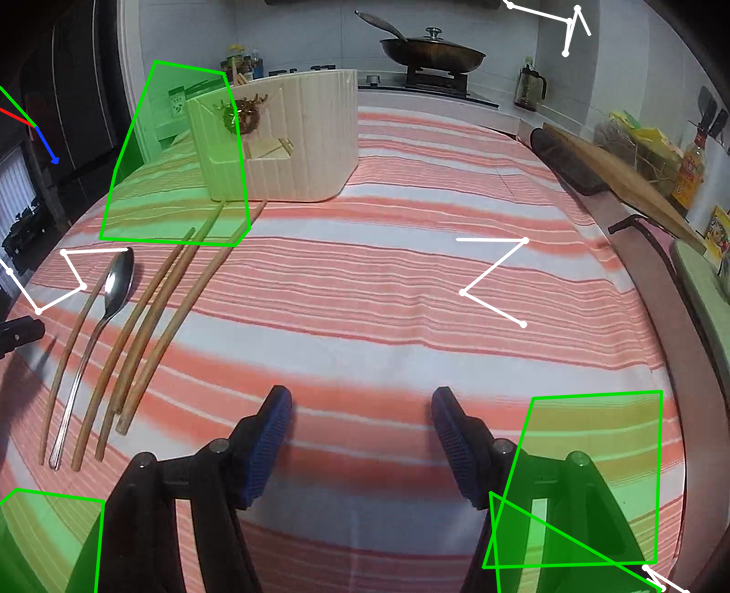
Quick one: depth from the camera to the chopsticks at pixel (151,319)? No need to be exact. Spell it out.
sixteen centimetres
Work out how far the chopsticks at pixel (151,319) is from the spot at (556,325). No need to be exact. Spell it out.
twenty-eight centimetres
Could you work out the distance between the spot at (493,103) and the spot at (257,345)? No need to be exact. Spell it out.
seventy-seven centimetres
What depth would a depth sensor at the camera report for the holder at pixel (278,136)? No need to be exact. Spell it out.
twenty centimetres
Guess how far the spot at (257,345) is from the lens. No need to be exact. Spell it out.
fifteen centimetres
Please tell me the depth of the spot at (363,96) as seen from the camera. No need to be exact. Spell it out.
forty-eight centimetres
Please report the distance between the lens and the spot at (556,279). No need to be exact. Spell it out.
eighteen centimetres
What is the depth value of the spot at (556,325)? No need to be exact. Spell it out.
sixteen centimetres
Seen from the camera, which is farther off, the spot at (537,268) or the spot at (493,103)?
the spot at (493,103)
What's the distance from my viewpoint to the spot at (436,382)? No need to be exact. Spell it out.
fourteen centimetres
